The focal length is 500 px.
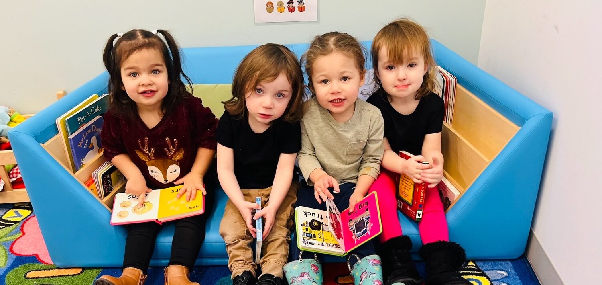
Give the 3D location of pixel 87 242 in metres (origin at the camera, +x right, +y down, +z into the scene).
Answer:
(-0.65, 0.30, 1.48)

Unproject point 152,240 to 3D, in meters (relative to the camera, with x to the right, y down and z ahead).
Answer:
(-0.44, 0.29, 1.45)

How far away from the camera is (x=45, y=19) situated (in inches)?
77.7

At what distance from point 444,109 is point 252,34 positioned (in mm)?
831

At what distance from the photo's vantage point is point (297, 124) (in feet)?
4.80

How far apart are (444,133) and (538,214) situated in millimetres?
383

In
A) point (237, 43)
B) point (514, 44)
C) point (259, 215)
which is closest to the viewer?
point (259, 215)

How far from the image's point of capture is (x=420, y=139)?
155 centimetres

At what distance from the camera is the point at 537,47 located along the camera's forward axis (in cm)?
149

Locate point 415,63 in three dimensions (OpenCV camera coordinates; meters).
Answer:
(0.33, -0.23, 1.45)

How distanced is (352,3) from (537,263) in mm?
1141

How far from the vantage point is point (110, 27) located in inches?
78.3

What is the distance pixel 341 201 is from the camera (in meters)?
1.48

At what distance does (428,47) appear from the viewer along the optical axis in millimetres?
1453

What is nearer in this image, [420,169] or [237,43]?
[420,169]

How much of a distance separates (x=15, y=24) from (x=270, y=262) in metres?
1.47

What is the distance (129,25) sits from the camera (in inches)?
78.4

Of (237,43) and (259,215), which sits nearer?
(259,215)

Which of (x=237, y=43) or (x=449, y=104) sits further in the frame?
(x=237, y=43)

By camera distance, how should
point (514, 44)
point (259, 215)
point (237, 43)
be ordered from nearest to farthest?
point (259, 215) < point (514, 44) < point (237, 43)

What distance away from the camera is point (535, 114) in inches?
51.9

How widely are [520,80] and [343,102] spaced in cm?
63

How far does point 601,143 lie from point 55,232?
1.49 metres
